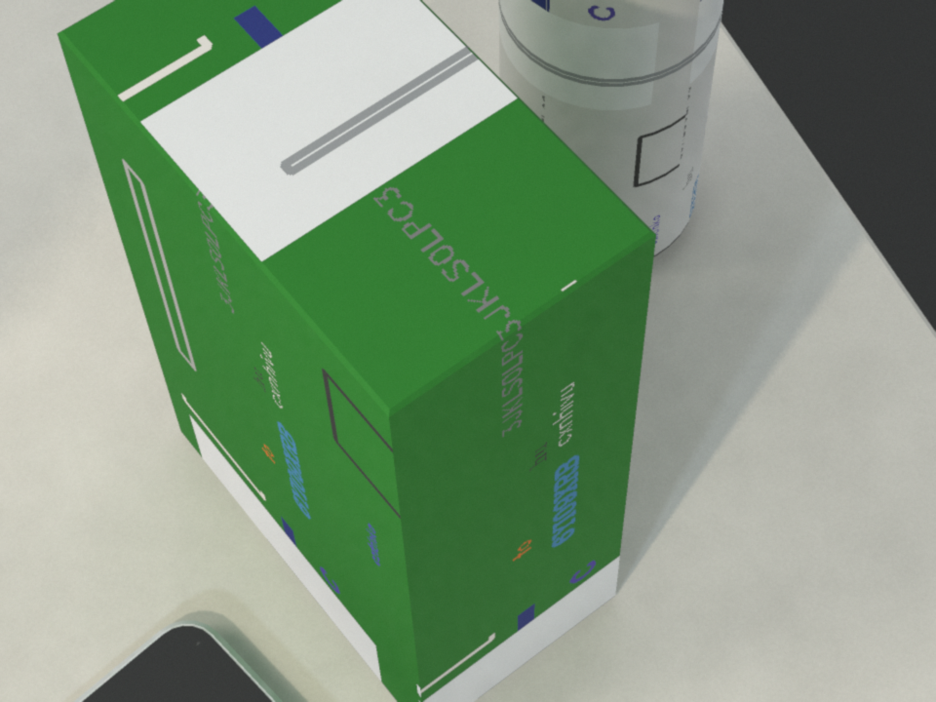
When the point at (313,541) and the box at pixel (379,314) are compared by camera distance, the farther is the point at (313,541).
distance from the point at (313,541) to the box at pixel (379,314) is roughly 4.7 in
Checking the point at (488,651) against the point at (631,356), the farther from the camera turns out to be the point at (488,651).
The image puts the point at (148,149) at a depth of 14.1 in.
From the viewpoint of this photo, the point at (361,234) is 13.5 in away.
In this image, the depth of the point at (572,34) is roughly 17.4 in.
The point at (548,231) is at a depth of 13.5 in.
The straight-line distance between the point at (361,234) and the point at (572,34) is 4.7 in.
